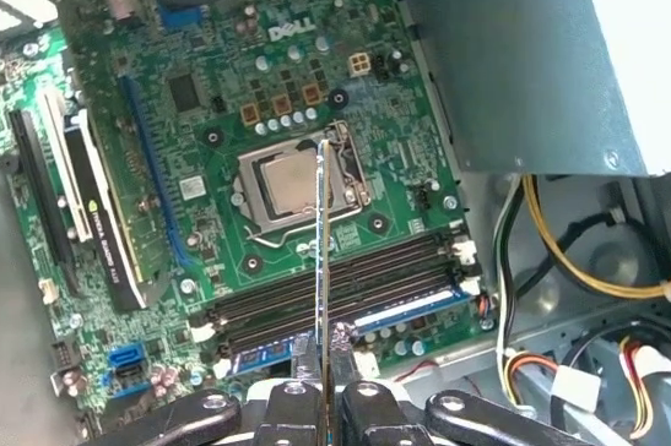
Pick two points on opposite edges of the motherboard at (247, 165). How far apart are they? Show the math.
Physical size ≈ 24.5 cm
Endpoints: (19, 224), (434, 117)
Apparent size = √((434 − 19)² + (224 − 117)²) = 429 px
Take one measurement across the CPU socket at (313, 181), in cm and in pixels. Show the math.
Physical size ≈ 7.3 cm
Endpoints: (239, 208), (359, 166)
Apparent size = √((359 − 239)² + (208 − 166)²) = 127 px
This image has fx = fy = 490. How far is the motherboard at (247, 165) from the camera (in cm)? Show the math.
Depth = focal length × physical size / apparent size = 490 × 24.5 / 429 = 28.0 cm
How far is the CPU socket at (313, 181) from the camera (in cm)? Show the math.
Depth = focal length × physical size / apparent size = 490 × 7.3 / 127 = 28.2 cm
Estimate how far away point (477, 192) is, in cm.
29.1
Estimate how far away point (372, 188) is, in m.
0.280
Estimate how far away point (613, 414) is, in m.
0.273
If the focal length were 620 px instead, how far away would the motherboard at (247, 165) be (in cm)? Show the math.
Depth = focal length × physical size / apparent size = 620 × 24.5 / 429 = 35.4 cm
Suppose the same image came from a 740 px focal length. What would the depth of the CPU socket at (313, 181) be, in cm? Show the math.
Depth = focal length × physical size / apparent size = 740 × 7.3 / 127 = 42.5 cm
